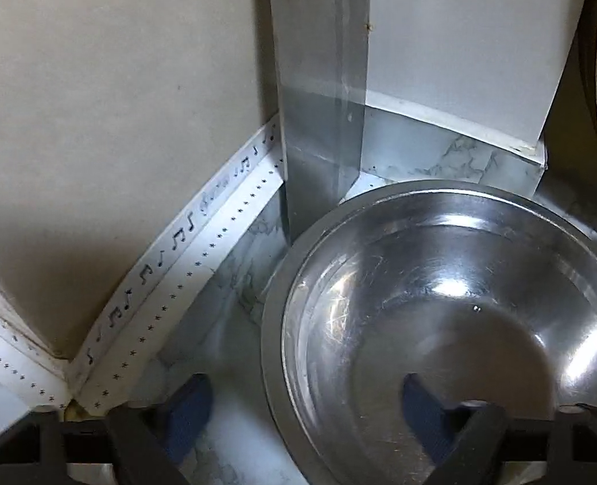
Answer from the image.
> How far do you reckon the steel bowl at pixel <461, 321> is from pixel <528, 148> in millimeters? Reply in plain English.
Just about 125 mm.
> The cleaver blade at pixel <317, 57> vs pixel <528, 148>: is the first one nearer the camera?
Yes.
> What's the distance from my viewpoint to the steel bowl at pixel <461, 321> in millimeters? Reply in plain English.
The camera is 225 mm from the steel bowl at pixel <461, 321>.
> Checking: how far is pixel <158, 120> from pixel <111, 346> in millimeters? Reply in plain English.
roughly 86 mm
